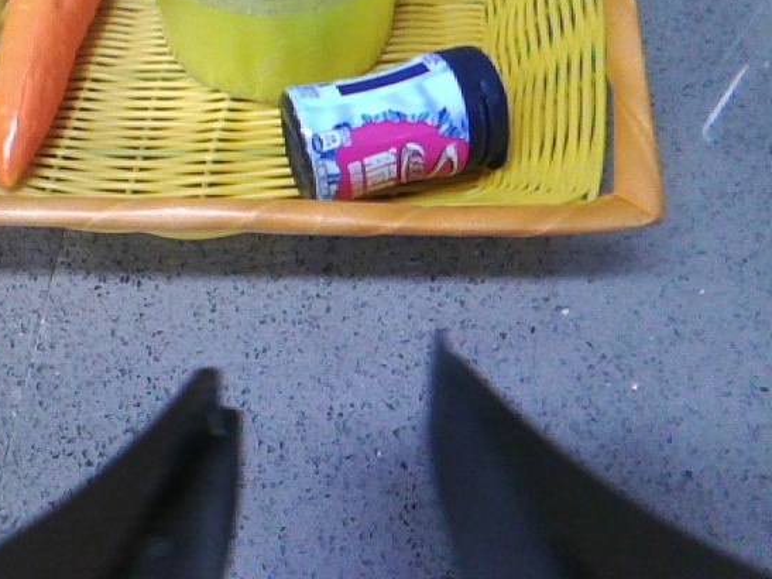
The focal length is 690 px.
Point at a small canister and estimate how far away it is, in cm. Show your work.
Location: (393, 124)
Edges: (384, 71), (411, 184)
Span in pixels = sqrt((411 - 384)**2 + (184 - 71)**2) = 116 px
True span ~ 4.3 cm
Depth = focal length * true span / span in pixels = 690 * 4.3 / 116 = 25.6 cm
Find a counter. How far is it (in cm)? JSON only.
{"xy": [321, 311], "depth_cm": 26.7}
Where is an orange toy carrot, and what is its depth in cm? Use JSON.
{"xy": [45, 37], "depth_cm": 29.5}
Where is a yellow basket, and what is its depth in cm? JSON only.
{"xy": [624, 113], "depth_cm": 23.4}
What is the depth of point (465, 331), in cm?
26.2
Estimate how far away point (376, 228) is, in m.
0.21
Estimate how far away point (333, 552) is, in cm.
22.5
